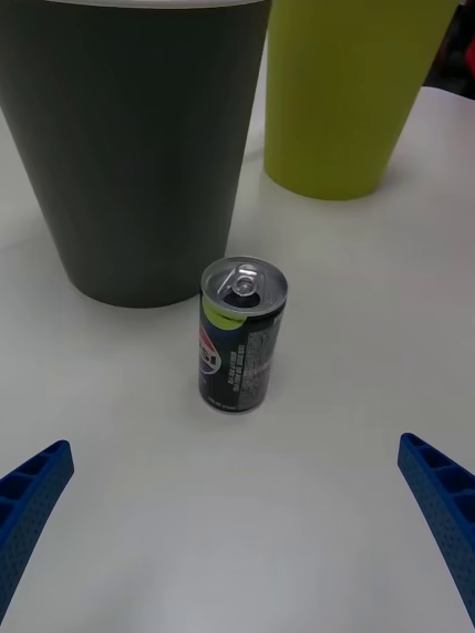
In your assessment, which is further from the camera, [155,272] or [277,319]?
[155,272]

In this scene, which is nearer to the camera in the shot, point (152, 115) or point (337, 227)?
point (152, 115)

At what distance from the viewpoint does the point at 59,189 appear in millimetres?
295

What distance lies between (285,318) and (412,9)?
0.957ft

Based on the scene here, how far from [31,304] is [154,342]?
0.382 ft

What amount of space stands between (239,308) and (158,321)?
0.466 feet

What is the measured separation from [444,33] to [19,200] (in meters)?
0.47

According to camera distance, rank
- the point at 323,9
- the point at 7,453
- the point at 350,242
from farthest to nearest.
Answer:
1. the point at 350,242
2. the point at 323,9
3. the point at 7,453

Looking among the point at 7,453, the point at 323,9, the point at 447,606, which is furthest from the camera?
the point at 323,9

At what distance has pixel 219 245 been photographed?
1.259ft

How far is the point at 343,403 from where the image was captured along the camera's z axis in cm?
32.7

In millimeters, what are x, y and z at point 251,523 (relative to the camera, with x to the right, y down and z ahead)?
(9, 127, 262)

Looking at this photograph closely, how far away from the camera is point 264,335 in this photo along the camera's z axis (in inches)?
10.15

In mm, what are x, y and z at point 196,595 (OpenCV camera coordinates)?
(-22, 153, 233)

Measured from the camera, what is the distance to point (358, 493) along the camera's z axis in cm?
27.9

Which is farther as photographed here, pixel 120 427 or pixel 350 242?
pixel 350 242

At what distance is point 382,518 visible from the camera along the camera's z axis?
0.27m

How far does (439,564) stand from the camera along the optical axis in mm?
252

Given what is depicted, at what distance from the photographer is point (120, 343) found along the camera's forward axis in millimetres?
353

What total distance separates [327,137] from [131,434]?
1.222ft

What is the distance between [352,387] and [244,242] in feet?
0.65

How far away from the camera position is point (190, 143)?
0.28 metres

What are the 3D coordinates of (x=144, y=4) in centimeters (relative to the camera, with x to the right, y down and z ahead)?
(-4.4, -14.7, 20.7)
